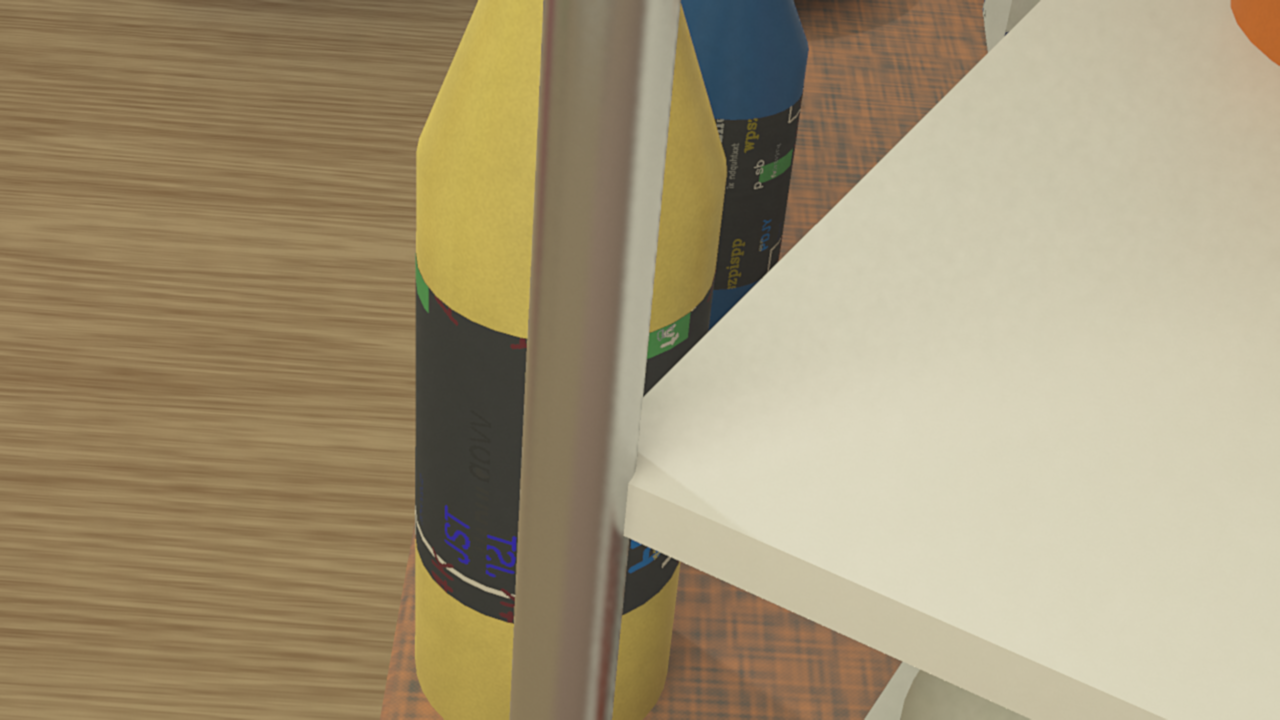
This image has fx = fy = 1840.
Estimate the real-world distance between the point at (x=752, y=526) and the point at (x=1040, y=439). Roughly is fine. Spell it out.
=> Four centimetres.
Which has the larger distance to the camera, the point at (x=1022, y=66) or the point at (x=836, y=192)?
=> The point at (x=836, y=192).
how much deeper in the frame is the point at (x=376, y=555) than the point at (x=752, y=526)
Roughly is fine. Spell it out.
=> One hundred twenty-two centimetres.
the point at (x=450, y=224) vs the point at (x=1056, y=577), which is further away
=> The point at (x=450, y=224).
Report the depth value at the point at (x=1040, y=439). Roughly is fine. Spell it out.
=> Twenty-two centimetres.
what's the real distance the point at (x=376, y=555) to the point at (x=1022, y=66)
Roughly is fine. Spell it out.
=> One hundred eighteen centimetres.
